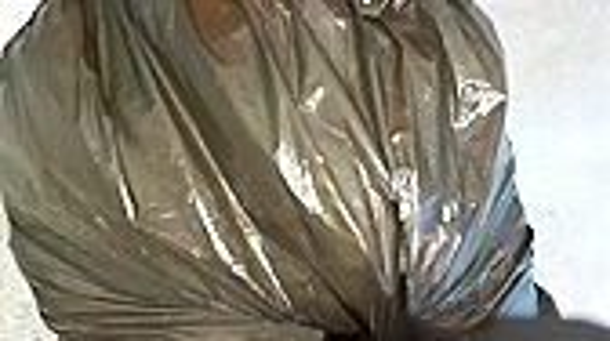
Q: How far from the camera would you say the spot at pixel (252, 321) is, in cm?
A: ~13.5 cm
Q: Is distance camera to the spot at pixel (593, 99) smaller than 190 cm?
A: Yes
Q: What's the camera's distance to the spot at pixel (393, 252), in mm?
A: ~119 mm
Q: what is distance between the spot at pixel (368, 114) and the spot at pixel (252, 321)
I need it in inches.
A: ~3.7 in
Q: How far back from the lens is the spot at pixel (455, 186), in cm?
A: ~12.8 cm
